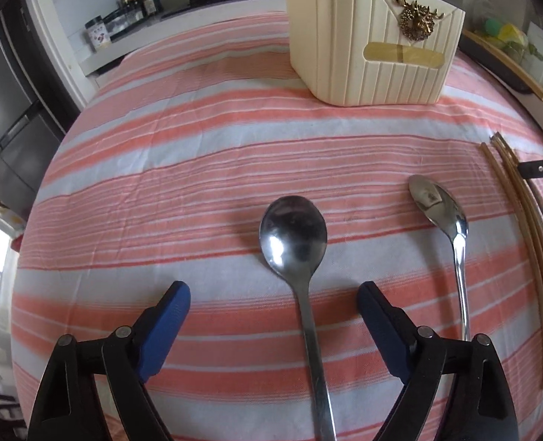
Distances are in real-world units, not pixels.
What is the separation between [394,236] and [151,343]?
13.5 centimetres

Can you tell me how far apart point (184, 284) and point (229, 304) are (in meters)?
0.026

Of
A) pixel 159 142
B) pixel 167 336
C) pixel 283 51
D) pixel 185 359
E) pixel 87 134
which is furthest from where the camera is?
pixel 283 51

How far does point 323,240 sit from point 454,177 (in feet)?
0.426

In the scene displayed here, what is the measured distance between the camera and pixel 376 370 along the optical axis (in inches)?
3.57

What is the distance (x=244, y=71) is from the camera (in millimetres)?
228

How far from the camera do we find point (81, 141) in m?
0.209

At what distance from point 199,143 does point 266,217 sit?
0.102 meters

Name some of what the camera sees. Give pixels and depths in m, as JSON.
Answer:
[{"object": "cream holder", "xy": [374, 46], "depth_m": 0.130}, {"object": "round-bowled spoon", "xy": [300, 266], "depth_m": 0.116}]

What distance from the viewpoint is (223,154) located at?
6.49 inches

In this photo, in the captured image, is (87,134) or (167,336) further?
(87,134)

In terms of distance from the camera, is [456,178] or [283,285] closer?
[283,285]

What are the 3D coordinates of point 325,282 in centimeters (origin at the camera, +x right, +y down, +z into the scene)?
(2.9, 3.3, 11.7)

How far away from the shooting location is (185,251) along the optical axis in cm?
13.1

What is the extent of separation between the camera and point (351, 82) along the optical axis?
0.529ft

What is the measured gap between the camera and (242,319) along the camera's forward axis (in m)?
0.111

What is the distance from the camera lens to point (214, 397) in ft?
0.297

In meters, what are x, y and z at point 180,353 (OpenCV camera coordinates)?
(-0.049, 0.072, 0.102)
